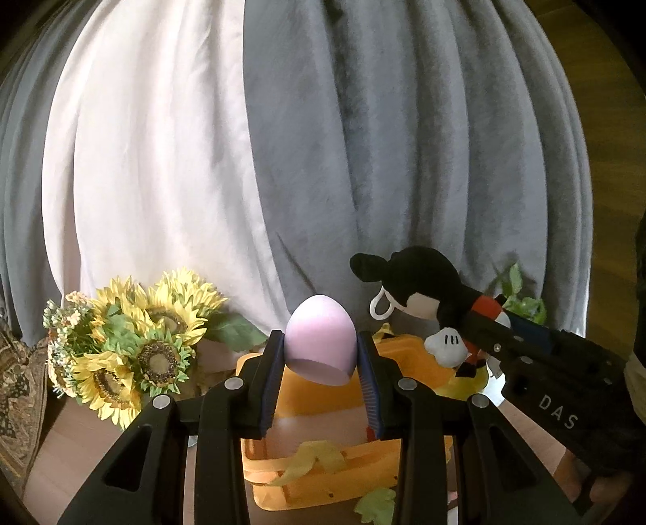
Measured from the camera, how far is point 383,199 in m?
0.352

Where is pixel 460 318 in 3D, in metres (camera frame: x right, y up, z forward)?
(0.093, -0.029, 0.143)

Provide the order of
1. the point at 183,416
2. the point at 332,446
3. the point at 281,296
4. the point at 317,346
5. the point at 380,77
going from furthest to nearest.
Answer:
the point at 281,296 > the point at 380,77 > the point at 332,446 > the point at 317,346 > the point at 183,416

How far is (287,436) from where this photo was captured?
0.331 metres

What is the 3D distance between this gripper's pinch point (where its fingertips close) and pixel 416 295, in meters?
0.078

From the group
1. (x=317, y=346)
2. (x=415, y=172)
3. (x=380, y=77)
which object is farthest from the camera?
(x=415, y=172)

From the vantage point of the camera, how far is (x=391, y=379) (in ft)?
0.256

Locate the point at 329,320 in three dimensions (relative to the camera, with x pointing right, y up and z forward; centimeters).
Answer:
(0.4, -2.1, 11.0)

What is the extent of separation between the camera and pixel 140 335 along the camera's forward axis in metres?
0.201

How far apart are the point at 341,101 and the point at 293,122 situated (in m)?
0.078

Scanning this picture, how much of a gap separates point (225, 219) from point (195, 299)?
0.120 meters

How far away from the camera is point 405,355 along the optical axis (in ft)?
1.255

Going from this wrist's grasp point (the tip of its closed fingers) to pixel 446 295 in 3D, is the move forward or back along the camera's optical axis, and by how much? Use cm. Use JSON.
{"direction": "forward", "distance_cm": 2.5}

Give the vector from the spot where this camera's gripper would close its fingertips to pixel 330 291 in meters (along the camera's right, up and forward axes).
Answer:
(0.018, 0.008, 0.268)

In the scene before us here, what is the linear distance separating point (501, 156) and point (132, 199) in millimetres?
617

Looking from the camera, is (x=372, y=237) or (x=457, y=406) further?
(x=372, y=237)

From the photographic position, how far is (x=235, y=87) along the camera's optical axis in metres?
0.318

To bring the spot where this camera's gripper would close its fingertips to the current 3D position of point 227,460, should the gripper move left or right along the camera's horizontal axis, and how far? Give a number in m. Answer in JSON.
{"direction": "left", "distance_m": 0.022}

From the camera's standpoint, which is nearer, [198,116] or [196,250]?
[198,116]

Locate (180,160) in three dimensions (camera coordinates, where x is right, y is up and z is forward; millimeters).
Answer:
(-203, 166, 292)

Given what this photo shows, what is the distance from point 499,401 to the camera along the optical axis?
0.320 m

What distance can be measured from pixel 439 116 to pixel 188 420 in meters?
0.423

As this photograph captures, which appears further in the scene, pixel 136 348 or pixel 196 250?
pixel 196 250

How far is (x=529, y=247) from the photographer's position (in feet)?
1.085

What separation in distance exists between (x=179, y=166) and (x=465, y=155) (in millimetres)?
425

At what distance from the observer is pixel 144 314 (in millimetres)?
216

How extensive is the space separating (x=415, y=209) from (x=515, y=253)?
21.1 centimetres
